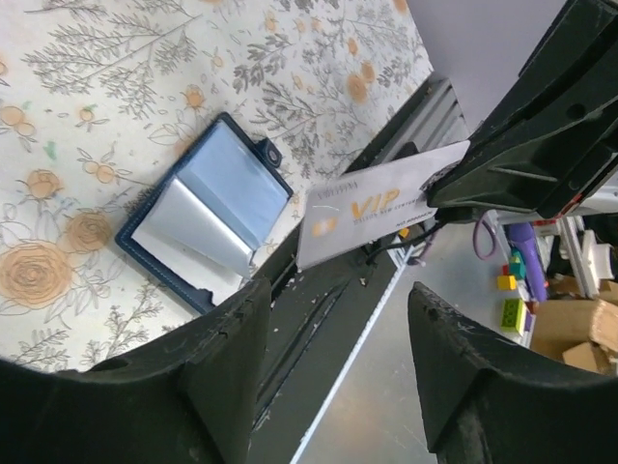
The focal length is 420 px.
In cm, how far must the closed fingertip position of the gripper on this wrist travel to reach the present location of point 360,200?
4.7

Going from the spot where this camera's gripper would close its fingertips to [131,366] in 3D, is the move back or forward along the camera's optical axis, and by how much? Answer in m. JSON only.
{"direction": "back", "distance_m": 0.076}

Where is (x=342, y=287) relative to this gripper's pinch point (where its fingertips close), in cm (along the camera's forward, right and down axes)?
(31.6, 2.8, 4.2)

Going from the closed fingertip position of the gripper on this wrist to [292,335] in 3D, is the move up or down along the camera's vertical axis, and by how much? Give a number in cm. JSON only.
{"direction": "down", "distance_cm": 8.1}

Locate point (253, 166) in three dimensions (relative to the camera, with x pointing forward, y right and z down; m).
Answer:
(0.385, -0.050, -0.059)

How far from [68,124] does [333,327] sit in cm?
30.0

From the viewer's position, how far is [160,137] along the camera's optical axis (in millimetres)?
338

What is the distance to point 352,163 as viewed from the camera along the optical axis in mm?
508

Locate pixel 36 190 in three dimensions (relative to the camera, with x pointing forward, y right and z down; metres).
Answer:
(0.276, -0.172, -0.026)

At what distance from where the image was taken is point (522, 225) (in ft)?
2.772

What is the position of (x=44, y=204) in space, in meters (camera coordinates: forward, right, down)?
(0.278, -0.168, -0.018)

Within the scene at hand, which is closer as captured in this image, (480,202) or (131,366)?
(131,366)

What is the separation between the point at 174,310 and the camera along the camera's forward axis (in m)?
0.329

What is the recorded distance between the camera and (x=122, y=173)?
0.314m

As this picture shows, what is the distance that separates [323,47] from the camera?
19.46 inches

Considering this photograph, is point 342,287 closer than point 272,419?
No

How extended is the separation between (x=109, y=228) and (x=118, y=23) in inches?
6.14

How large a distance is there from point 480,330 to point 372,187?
0.094 meters

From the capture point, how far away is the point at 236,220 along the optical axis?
36.3 cm

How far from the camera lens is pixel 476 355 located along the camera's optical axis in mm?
78

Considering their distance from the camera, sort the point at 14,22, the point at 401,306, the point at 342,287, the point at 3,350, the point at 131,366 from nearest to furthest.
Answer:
the point at 131,366 → the point at 3,350 → the point at 14,22 → the point at 342,287 → the point at 401,306

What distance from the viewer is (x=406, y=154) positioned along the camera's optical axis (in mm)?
582

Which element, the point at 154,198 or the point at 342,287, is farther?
the point at 342,287

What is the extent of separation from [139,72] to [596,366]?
10.864ft

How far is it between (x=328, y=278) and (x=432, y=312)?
347mm

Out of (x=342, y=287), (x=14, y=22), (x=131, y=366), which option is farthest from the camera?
(x=342, y=287)

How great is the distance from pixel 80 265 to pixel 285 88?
0.867 feet
